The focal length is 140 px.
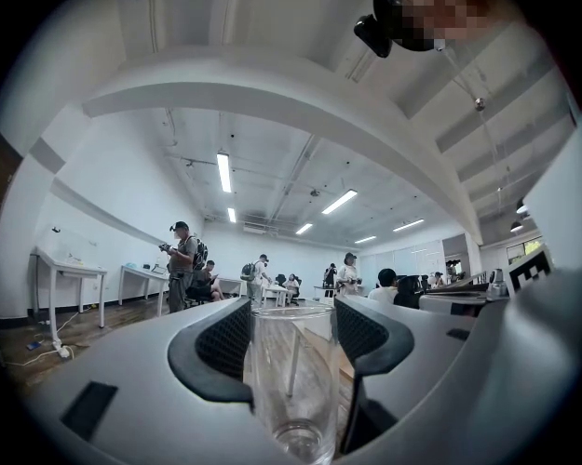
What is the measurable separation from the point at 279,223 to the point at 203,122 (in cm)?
469.7

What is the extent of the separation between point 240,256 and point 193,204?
2.772 m

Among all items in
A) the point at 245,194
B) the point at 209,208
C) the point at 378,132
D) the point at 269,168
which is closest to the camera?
the point at 378,132

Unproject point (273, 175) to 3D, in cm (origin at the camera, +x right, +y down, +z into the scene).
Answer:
(-44.2, -142.6, 331.1)

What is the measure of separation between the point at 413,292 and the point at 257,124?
10.405ft

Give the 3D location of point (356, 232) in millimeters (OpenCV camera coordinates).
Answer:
(3546, -12, 7218)

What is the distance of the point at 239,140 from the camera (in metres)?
2.350

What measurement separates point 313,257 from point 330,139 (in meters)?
5.986

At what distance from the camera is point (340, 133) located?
89.9 cm

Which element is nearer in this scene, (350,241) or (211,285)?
(211,285)

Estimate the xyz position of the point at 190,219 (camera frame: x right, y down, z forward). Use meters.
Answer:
(-3.460, -0.443, 4.215)

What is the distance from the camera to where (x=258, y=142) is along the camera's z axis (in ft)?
7.930

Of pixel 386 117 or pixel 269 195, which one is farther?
pixel 269 195

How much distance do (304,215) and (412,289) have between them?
5.081 metres

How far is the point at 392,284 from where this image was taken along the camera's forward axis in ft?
4.316

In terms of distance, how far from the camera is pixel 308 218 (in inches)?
240.05

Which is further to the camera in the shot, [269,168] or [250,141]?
[269,168]

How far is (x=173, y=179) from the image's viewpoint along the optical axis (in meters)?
2.750

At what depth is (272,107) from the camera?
2.442 feet

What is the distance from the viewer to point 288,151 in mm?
2612

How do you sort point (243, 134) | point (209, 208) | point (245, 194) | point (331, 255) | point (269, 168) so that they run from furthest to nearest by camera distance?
point (331, 255)
point (209, 208)
point (245, 194)
point (269, 168)
point (243, 134)

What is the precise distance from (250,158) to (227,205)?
8.601 feet

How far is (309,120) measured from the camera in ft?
2.709
